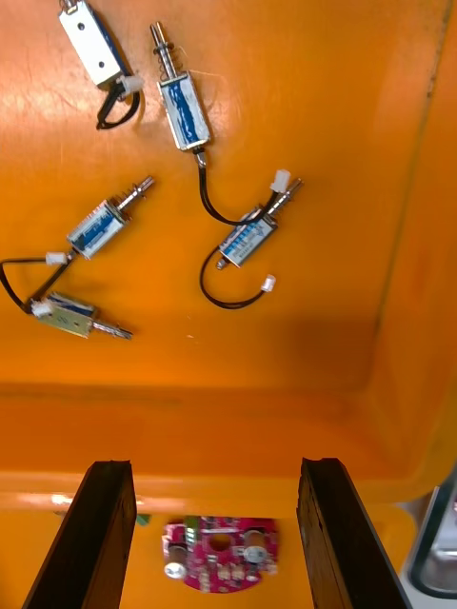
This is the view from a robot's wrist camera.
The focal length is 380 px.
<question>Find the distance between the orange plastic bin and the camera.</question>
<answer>9.1 in</answer>
